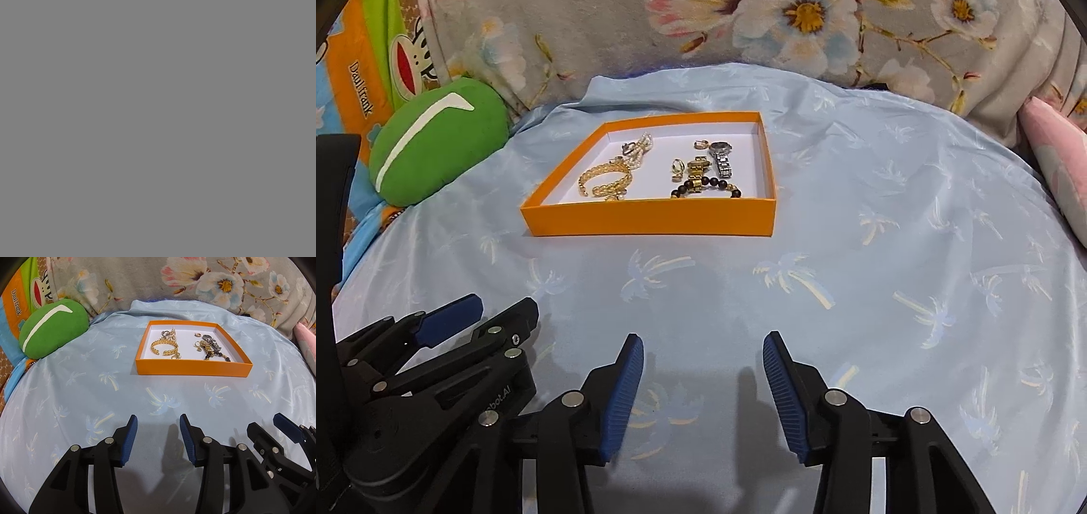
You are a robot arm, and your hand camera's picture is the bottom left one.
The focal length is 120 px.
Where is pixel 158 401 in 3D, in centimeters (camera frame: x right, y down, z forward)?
(0.1, 2.2, 16.3)

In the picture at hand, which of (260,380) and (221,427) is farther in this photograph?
(260,380)

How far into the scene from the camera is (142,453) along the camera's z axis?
0.12 meters

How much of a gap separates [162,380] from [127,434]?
0.12 metres

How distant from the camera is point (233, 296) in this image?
34.1 centimetres

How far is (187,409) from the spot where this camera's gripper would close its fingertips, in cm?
4.4

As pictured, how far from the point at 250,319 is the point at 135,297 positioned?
1.710ft

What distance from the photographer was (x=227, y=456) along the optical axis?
0.06m

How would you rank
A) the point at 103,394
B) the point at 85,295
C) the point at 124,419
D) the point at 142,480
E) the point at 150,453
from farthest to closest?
the point at 85,295 → the point at 103,394 → the point at 124,419 → the point at 150,453 → the point at 142,480

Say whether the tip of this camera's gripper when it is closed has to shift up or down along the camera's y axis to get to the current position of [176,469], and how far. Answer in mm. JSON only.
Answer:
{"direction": "down", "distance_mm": 51}

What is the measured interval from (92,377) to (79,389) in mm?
36

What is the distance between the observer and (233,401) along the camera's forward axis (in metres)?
0.15

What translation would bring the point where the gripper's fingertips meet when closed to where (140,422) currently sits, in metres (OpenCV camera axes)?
(-0.021, 0.010, 0.011)

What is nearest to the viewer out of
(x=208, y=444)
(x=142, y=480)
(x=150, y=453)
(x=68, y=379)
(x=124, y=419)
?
(x=208, y=444)

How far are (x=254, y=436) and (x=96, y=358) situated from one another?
0.31m

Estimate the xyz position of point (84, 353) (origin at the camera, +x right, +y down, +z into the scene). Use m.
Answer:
(-0.191, -0.083, 0.269)

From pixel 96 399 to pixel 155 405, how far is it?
9.0cm

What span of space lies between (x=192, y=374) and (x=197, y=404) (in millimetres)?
56

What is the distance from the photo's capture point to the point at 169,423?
139 mm

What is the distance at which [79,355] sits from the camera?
268mm

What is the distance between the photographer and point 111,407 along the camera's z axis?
157mm

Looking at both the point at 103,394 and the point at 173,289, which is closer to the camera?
the point at 103,394

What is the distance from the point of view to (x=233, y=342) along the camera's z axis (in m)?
0.23

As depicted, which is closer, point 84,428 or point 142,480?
point 142,480

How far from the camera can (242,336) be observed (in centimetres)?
28.8

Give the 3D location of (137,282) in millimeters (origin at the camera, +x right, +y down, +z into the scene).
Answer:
(-80, -406, 348)

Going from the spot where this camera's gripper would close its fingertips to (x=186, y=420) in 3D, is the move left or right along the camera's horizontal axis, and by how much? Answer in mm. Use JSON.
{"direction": "right", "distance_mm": 24}
